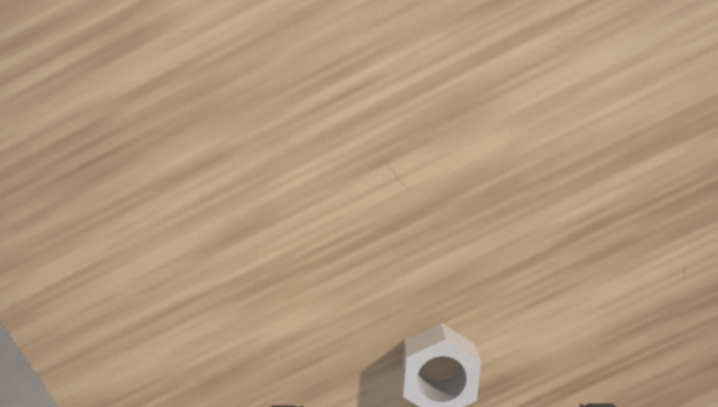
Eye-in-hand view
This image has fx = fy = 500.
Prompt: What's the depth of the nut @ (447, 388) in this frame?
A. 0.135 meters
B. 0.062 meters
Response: A.

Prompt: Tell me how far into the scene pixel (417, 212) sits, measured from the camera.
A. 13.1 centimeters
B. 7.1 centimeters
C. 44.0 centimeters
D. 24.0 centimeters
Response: A.

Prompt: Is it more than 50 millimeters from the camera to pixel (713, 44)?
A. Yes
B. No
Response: A.

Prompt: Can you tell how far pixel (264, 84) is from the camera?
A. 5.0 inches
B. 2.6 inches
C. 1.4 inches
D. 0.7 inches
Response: A.

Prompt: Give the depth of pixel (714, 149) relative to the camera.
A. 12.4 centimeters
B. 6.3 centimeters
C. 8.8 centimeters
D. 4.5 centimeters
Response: A.

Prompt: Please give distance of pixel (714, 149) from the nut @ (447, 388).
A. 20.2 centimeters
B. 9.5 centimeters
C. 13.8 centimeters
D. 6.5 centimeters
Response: B.

